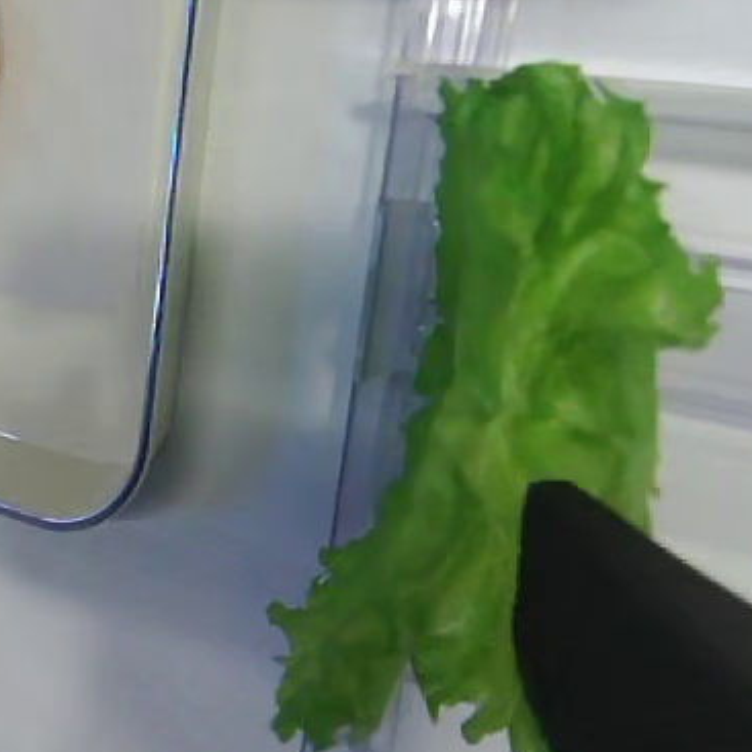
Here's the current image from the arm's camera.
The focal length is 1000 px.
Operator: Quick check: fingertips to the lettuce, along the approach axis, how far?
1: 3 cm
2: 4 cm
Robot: 1
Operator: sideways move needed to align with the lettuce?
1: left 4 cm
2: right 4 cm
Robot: 2
